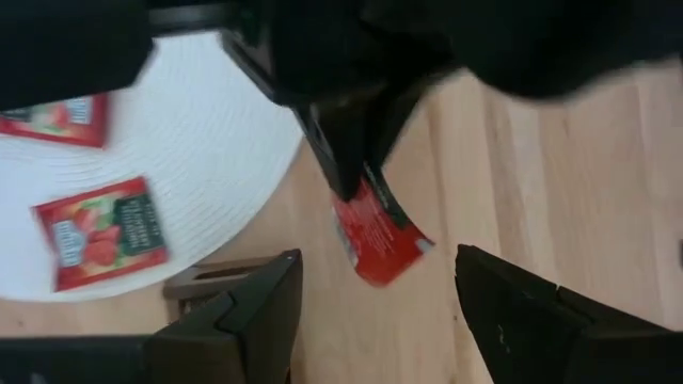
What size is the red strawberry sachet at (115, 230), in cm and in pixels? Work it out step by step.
Actual size ≈ 7.6 cm
Endpoints: (51, 248), (157, 219)
Size in pixels = sqrt((157 - 51)^2 + (248 - 219)^2) = 110 px
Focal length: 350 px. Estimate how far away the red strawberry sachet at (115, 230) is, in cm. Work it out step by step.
Depth = focal length * actual size / size in pixels = 350 * 7.6 / 110 = 24.2 cm
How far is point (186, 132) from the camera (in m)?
0.256
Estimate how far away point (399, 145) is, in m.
0.275
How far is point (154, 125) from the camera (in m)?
0.253
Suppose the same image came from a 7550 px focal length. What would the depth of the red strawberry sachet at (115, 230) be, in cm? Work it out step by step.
Depth = focal length * actual size / size in pixels = 7550 * 7.6 / 110 = 521.6 cm
